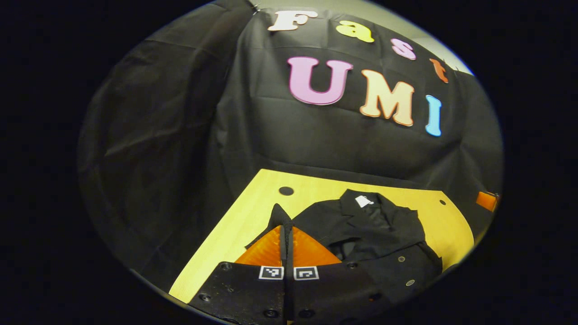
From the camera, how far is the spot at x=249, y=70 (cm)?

~58.3cm.

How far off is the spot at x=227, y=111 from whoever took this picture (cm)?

~65.1cm.

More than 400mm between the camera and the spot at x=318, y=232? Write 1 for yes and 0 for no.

0

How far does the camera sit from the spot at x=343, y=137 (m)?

~0.651m.

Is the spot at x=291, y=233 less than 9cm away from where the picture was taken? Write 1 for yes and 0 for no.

0

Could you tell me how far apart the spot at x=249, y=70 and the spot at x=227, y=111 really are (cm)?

~28.1cm.

